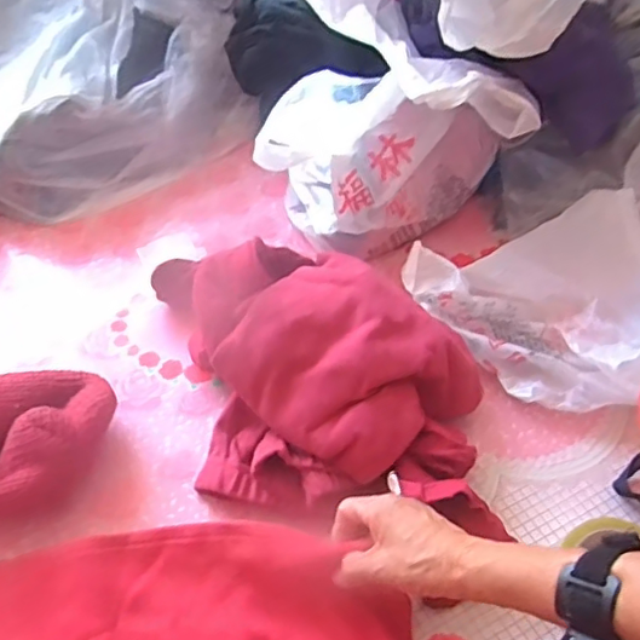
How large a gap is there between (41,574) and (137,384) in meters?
0.223

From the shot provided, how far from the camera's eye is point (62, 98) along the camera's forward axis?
0.831m

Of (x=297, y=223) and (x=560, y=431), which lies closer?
(x=560, y=431)

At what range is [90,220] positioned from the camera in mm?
883

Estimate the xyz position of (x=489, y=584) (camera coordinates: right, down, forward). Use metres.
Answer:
(0.111, 0.175, 0.425)

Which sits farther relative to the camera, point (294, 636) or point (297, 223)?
point (297, 223)

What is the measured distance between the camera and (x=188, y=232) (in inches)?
34.39

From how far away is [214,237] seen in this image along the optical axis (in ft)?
2.847

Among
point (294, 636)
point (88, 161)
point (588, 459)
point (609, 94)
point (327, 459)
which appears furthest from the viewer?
point (88, 161)

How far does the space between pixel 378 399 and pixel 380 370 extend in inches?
1.03

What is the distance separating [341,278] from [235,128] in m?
0.427

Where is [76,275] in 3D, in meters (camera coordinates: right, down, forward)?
(-0.286, -0.045, 0.821)

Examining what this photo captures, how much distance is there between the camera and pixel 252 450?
626 millimetres

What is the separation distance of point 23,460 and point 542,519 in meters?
0.469

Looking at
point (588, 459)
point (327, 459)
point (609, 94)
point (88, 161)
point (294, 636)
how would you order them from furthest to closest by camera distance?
1. point (88, 161)
2. point (609, 94)
3. point (588, 459)
4. point (327, 459)
5. point (294, 636)

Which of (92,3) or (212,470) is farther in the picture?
(92,3)

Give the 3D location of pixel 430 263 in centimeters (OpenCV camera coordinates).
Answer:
(11.6, -5.3, 74.4)

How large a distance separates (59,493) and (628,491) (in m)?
0.521

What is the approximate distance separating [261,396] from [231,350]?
0.050 meters

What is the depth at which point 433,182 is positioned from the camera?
0.841 metres

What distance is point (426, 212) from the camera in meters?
0.833

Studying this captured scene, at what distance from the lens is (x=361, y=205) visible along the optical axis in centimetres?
76.7

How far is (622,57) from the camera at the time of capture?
2.560 feet
